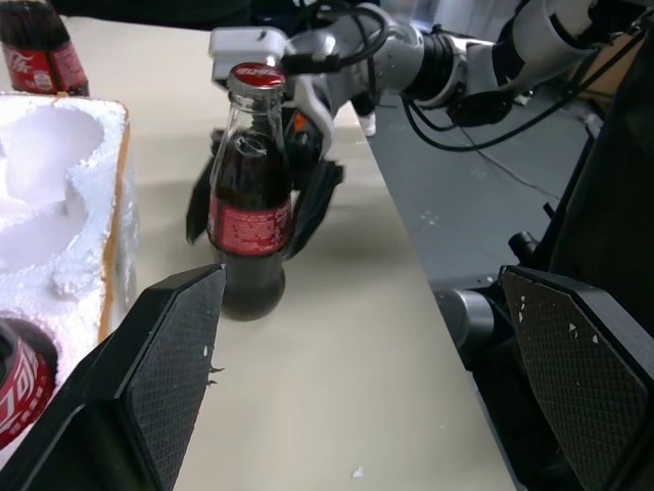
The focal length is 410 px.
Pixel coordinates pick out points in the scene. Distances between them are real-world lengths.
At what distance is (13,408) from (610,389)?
0.18 m

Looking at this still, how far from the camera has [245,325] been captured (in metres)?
0.28

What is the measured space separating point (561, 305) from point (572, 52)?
312 millimetres

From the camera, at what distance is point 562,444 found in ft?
0.25

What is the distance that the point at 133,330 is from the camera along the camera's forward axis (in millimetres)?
66

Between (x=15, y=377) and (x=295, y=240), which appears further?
(x=295, y=240)

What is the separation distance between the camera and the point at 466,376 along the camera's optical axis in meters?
0.29

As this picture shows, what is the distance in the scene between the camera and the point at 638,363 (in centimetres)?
6.0

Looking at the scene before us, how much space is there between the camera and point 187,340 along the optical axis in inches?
2.99

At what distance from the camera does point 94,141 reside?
261mm

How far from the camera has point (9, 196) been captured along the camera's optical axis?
238 mm

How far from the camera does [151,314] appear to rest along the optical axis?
0.07 m

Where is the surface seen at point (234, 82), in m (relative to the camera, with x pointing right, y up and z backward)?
(-0.044, 0.078, -0.188)

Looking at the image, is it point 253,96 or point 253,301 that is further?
point 253,301

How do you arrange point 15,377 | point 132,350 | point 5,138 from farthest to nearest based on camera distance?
point 5,138 > point 15,377 > point 132,350

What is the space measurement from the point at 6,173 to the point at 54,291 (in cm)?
12.3

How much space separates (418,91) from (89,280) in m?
0.31

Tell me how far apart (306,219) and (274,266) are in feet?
0.12

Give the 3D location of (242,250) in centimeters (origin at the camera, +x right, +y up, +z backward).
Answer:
(-5.0, -0.2, -23.7)

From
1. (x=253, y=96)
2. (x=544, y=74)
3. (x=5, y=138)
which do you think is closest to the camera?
(x=253, y=96)

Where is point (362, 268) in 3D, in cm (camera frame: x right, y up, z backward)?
(2.9, -1.8, -34.1)

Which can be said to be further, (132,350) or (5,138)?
(5,138)

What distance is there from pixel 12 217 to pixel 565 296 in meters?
0.27
